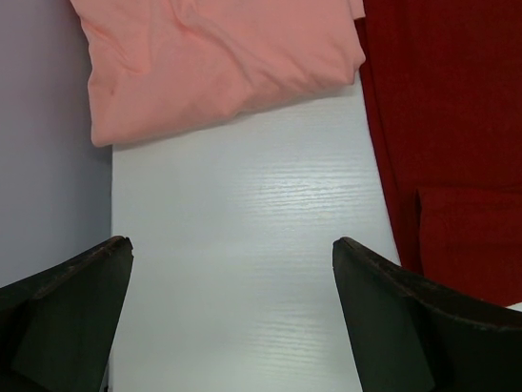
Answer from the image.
(1) How far is the red cloth at 453,36 from where the fingertips are? Round it.
Solution: 26 centimetres
